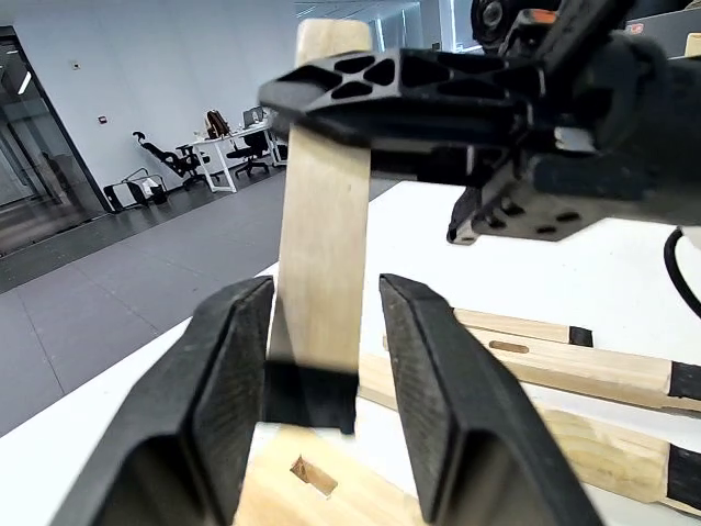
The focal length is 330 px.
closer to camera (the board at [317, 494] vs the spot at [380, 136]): the spot at [380, 136]
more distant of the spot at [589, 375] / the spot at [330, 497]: the spot at [589, 375]
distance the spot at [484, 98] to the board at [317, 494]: 25 centimetres
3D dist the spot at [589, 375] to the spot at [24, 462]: 55 centimetres
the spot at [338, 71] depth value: 11 centimetres
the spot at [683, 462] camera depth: 20 centimetres
